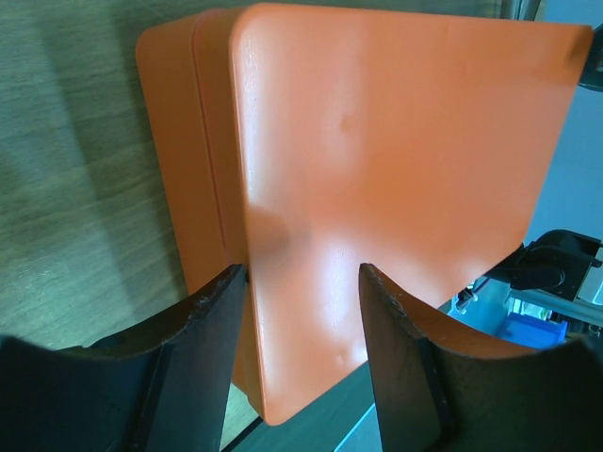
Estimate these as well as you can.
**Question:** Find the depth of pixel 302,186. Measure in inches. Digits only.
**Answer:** 5.8

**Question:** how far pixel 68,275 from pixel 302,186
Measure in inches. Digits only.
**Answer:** 4.5

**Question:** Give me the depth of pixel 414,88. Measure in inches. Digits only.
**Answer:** 6.9

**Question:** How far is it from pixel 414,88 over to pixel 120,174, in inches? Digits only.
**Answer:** 5.7

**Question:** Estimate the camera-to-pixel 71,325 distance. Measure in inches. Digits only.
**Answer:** 6.8

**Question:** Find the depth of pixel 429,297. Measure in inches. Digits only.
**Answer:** 10.3

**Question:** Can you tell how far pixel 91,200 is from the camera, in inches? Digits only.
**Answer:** 6.5

